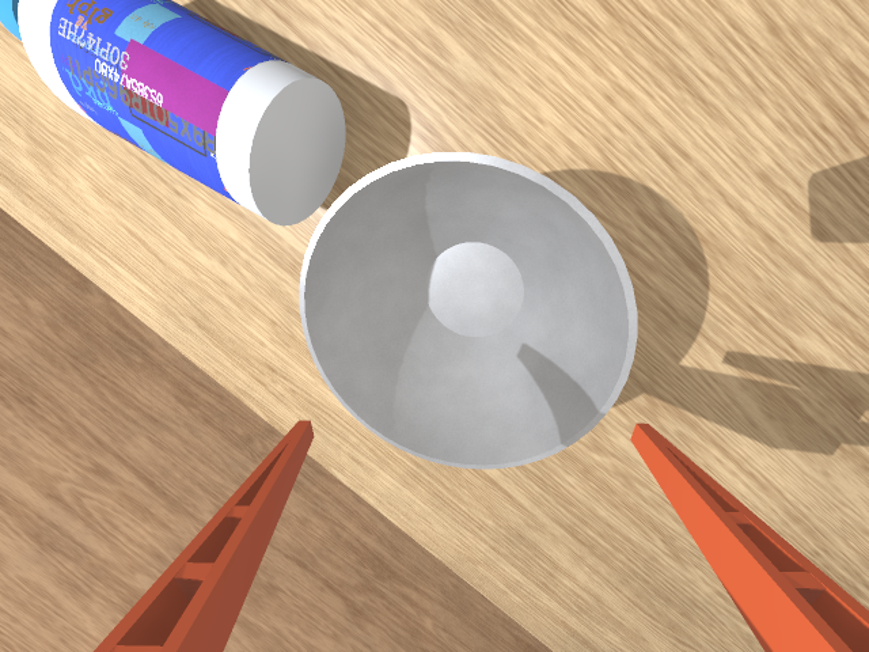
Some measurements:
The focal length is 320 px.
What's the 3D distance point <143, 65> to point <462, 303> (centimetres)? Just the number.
16.1
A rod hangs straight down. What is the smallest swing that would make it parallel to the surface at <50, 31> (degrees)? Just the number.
82
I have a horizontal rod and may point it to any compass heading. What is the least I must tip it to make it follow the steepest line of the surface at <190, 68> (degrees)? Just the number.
31
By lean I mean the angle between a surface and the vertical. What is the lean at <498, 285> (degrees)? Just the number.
90
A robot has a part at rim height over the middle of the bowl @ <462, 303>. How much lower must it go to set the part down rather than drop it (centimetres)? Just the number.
6.3
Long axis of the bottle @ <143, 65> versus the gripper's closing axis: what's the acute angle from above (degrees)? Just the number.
25
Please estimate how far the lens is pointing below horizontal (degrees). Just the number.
61
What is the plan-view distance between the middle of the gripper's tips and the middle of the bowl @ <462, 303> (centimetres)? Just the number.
2.0
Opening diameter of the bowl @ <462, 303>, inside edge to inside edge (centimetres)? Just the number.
12.4
